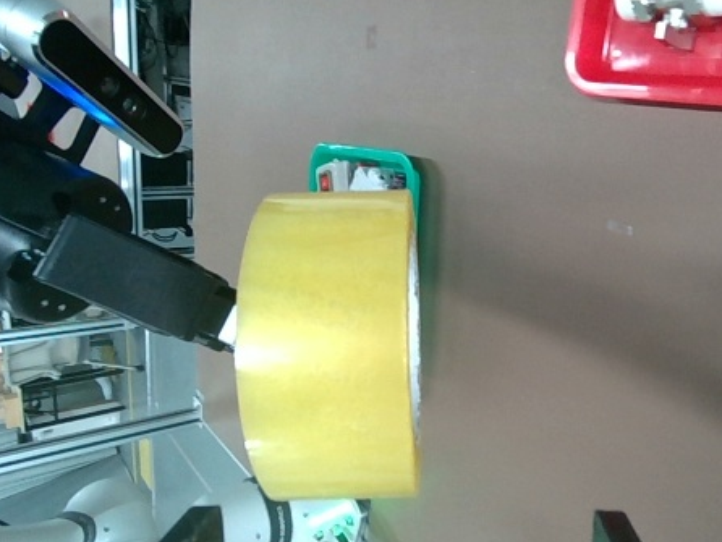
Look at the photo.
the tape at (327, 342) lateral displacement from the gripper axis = 5 cm to the left.
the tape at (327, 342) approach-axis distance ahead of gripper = 12 cm.
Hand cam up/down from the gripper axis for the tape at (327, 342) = Up.
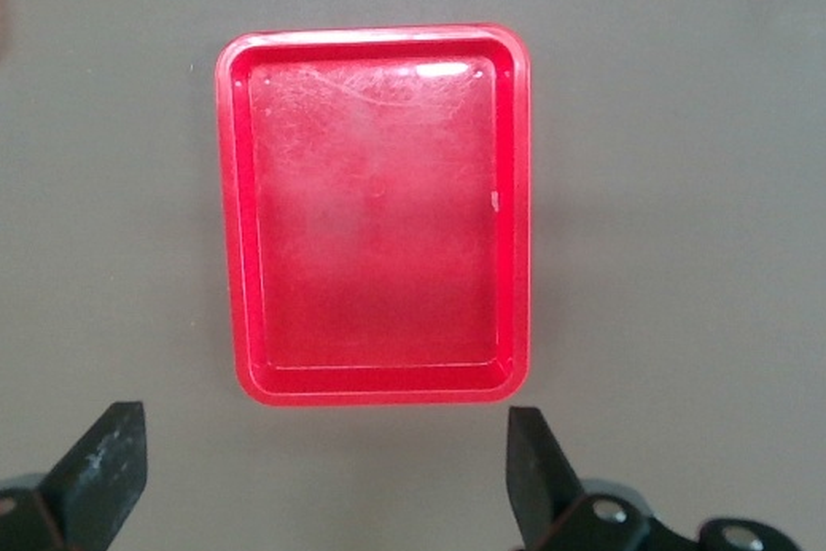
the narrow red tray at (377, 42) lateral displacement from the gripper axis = 2 cm to the right.
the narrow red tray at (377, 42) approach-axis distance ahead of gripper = 38 cm.
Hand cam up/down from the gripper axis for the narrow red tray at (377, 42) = Up.
